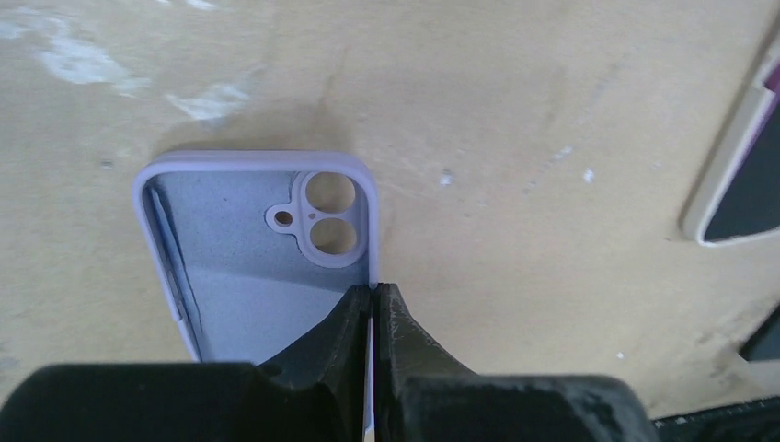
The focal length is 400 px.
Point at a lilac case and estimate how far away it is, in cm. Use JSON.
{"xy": [253, 284], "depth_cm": 15.2}
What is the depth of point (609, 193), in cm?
18.9
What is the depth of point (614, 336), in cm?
26.0
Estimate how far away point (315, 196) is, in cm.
14.5
